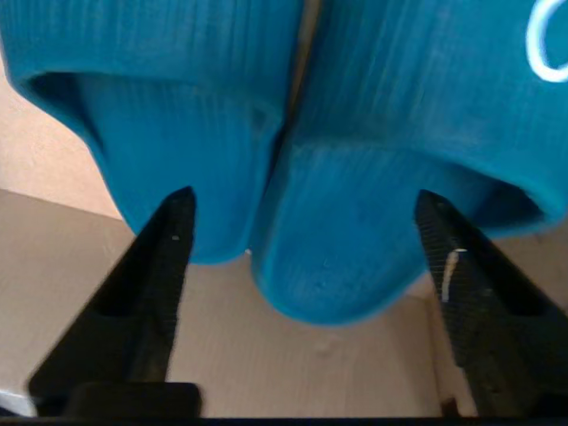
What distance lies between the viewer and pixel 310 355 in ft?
0.739

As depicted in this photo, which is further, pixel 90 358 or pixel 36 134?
pixel 36 134

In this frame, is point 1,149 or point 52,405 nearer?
point 52,405

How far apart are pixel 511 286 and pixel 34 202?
270 millimetres

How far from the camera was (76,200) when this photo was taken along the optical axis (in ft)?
0.807

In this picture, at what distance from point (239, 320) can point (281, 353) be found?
3.1 centimetres

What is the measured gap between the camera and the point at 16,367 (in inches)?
7.33

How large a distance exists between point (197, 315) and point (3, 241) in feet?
0.421

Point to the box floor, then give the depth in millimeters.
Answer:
[262,367], 215 millimeters

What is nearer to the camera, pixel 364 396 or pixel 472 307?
pixel 472 307

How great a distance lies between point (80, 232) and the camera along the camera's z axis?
242mm

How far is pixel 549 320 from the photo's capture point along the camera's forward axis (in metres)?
0.071

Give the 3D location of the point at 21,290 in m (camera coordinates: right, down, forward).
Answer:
(-0.151, 0.044, 0.213)

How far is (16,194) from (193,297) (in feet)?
0.451

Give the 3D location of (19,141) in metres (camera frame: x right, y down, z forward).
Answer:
(-0.153, -0.041, 0.214)

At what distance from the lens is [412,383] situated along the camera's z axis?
0.744 feet

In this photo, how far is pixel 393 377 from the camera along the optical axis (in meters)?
0.228

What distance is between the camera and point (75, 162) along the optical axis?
224mm
